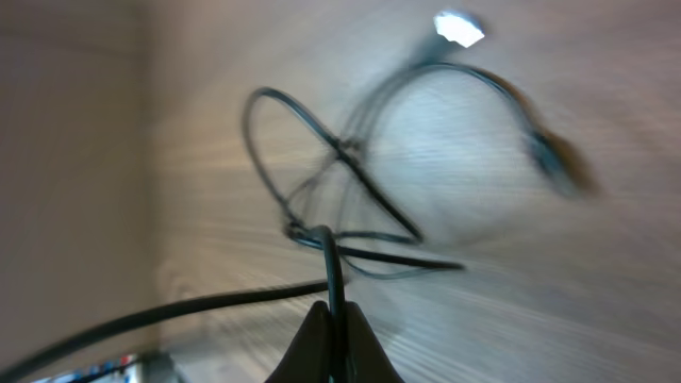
The camera sees point (x=332, y=51) at a depth of 11.2 inches.
Seen from the camera, of point (x=659, y=122) and point (x=294, y=59) the further one is point (x=294, y=59).
Point (x=424, y=90) lies at roughly 8.7 inches from the camera.
In this image, the depth of point (x=615, y=89) is roughly 5.8 inches.
Between point (x=96, y=271) and point (x=439, y=213), the one lying at greater depth is point (x=96, y=271).
